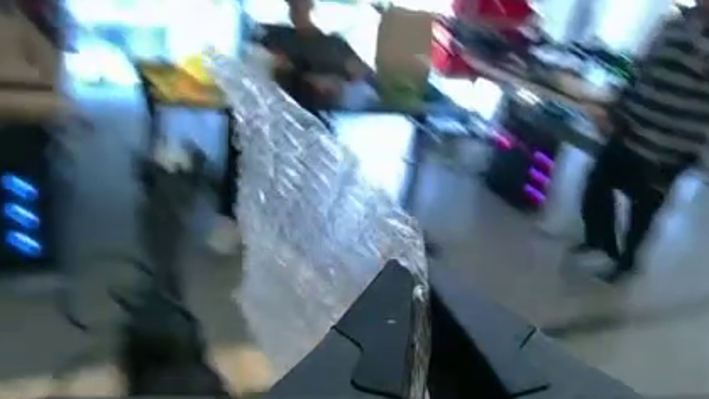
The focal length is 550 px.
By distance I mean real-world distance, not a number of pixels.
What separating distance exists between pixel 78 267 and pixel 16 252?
0.750 feet

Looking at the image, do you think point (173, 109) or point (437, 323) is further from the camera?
point (173, 109)

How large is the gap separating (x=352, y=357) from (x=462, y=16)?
146.89 inches

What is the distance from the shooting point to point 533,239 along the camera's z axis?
10.150ft

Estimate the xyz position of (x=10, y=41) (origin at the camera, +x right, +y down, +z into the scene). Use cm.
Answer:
(-89.1, -41.1, 144.5)

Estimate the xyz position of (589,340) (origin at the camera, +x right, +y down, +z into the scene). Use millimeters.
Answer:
(1009, 606, 2319)

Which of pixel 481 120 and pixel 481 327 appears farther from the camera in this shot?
pixel 481 120

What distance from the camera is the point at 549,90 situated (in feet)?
10.035

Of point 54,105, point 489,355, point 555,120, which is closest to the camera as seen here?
point 489,355

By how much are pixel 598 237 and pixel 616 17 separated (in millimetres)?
2195

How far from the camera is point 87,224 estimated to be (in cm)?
256.5

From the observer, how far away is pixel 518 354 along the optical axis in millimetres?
67

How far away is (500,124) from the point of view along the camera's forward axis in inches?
136.97

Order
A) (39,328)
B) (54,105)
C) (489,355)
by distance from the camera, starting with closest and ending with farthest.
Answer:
(489,355) → (54,105) → (39,328)

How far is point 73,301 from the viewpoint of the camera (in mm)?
2091

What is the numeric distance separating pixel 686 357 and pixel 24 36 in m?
2.686

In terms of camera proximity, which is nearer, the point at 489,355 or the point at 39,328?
the point at 489,355

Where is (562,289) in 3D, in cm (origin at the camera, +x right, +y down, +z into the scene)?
(101.7, 44.2, 265.2)

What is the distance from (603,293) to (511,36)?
5.892ft

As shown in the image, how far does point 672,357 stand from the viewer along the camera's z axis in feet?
7.498

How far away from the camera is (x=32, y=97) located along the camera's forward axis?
1.286 meters

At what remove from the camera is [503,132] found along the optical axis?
135.69 inches

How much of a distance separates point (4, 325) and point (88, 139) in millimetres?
1642
